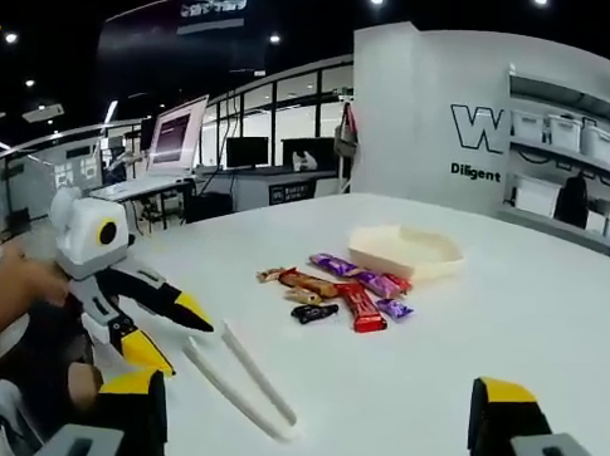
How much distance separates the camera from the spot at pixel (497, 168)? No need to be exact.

2.21 m

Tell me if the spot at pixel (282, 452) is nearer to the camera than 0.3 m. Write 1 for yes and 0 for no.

1

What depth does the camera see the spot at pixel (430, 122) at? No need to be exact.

2.54 m

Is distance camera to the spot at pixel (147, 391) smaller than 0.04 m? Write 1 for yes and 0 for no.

0

